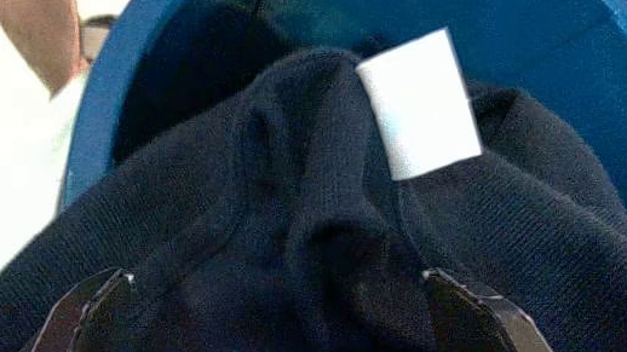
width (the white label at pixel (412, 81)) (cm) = 2.4
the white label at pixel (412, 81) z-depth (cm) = 13.4
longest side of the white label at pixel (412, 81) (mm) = 35
